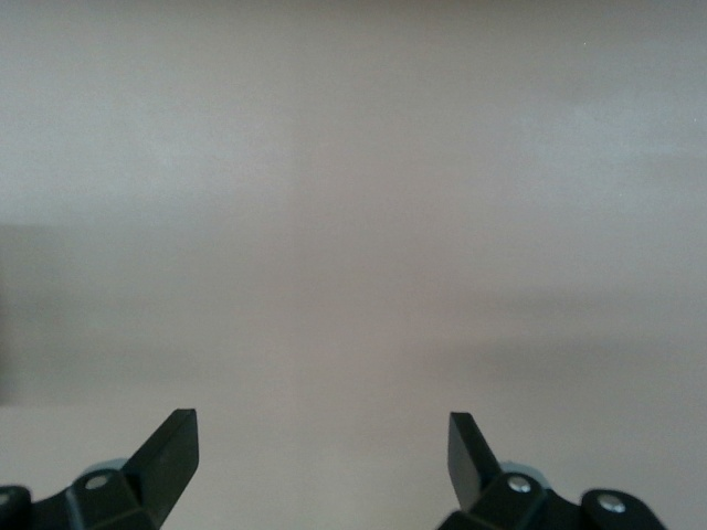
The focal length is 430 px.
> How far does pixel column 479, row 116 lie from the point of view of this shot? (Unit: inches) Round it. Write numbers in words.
twenty-one inches
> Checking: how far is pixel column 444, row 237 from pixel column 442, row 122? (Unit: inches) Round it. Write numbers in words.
six inches
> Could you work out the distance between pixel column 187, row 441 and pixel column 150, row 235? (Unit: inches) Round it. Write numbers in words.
nineteen inches
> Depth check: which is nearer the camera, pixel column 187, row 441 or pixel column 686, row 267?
pixel column 187, row 441
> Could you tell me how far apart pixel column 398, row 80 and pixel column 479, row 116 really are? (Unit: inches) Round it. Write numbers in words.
four inches
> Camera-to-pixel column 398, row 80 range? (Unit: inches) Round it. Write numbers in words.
twenty-one inches
